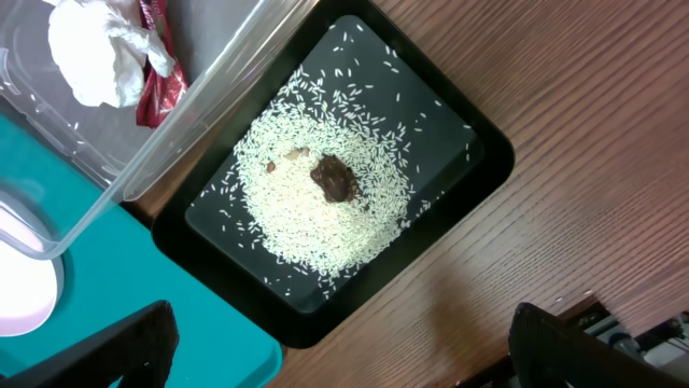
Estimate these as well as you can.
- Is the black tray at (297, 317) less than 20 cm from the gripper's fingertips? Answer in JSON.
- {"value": false}
